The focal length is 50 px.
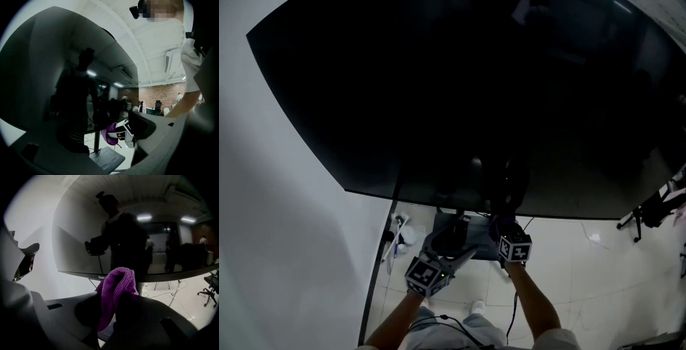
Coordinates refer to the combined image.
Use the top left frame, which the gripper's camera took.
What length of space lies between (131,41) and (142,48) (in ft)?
1.724

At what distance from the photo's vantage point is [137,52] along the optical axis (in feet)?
5.510

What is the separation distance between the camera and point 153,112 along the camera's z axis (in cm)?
309.7

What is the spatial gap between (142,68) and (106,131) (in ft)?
10.670

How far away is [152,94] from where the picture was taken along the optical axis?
12.503ft

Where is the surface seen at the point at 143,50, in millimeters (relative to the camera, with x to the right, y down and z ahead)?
(1303, -1418, 1538)

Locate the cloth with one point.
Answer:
(105, 135)

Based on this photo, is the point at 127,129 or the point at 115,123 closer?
the point at 127,129

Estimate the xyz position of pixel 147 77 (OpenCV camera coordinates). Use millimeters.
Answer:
(2840, -761, 3381)

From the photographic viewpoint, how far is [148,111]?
11.374 ft

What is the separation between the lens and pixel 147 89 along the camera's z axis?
416.5 cm

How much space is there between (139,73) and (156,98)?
2.854 meters

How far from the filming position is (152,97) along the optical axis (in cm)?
382.5

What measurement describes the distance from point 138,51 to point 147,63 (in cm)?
94.1

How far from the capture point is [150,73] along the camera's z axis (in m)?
2.804

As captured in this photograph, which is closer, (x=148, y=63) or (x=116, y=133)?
(x=116, y=133)

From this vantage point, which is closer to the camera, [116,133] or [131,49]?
[116,133]

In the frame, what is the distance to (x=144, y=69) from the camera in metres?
2.547
